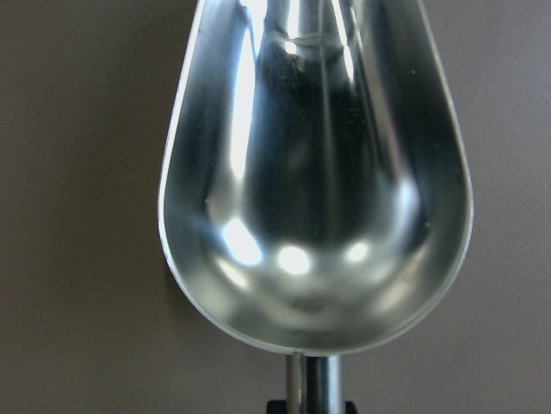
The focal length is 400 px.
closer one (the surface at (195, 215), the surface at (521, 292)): the surface at (195, 215)
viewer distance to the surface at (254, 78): 15.9 cm
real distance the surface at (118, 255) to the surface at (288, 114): 9.6 cm
